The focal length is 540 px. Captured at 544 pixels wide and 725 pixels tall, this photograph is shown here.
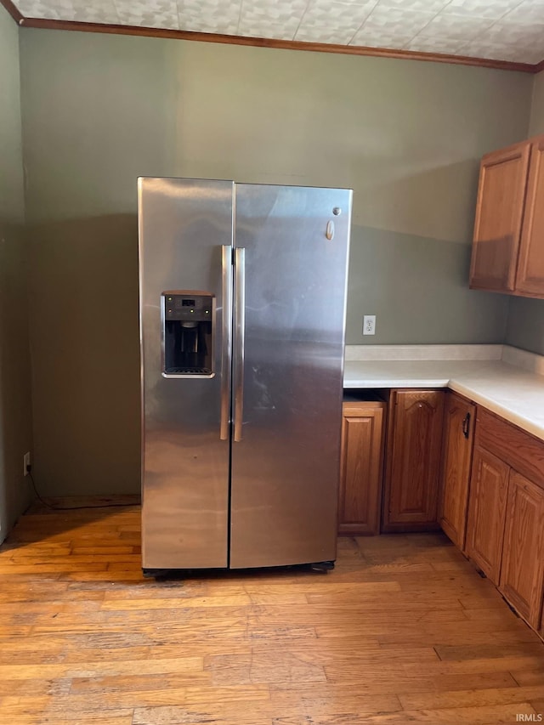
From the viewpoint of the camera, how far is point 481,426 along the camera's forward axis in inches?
93.0

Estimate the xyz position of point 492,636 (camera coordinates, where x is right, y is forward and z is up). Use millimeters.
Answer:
(852, 2105, -1057)

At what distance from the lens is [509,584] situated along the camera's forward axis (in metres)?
2.14

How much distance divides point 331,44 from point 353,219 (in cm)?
89

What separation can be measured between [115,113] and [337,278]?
4.97 feet

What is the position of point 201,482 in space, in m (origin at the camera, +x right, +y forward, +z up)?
(-0.30, 2.33, -0.51)

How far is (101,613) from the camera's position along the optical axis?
7.11 feet

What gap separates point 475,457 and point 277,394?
929 millimetres

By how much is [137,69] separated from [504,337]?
8.20 ft

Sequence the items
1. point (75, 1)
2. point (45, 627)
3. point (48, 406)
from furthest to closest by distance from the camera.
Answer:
1. point (48, 406)
2. point (75, 1)
3. point (45, 627)

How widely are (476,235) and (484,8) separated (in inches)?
42.3

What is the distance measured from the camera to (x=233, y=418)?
2.29 metres

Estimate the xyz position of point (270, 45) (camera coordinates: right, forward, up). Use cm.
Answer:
(-1, 280, 163)

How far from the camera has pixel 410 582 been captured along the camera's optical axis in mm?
2428

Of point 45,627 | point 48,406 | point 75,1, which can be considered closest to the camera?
point 45,627

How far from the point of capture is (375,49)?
2.85 m

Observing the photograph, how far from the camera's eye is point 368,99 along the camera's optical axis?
2924mm

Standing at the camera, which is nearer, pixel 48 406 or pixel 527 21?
pixel 527 21

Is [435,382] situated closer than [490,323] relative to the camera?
Yes

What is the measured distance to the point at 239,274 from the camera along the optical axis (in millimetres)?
2160

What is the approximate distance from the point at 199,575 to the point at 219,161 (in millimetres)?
2070

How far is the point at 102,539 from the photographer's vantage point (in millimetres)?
2707
